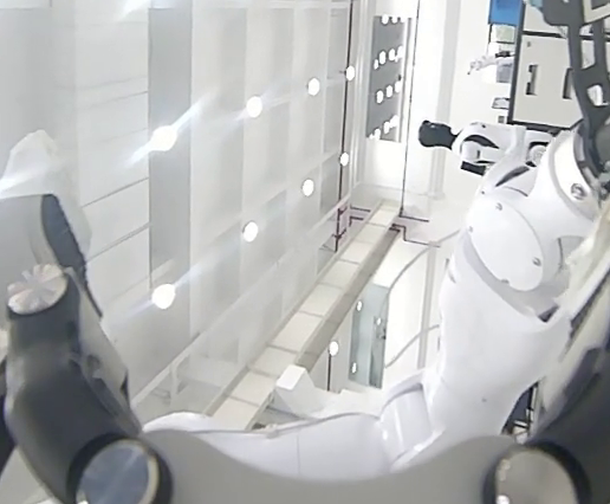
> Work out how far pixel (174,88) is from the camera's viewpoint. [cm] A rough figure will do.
454 cm
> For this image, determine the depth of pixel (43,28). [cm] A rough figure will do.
356 cm
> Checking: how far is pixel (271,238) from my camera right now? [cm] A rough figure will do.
603 cm
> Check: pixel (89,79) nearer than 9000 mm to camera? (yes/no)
Yes
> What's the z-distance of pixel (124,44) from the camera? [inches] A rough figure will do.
157 in
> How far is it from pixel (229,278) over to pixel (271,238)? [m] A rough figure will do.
0.65 m
